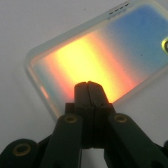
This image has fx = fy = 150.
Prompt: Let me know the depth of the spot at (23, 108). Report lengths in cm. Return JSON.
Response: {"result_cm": 11.4}

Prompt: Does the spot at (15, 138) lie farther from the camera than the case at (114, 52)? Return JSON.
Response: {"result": false}

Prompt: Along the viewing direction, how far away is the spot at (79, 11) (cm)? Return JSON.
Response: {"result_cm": 15.2}

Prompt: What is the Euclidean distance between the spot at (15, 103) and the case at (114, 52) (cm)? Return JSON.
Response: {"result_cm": 9.4}

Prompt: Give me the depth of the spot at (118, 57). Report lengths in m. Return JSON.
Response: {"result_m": 0.138}

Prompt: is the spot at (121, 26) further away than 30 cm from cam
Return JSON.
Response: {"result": false}

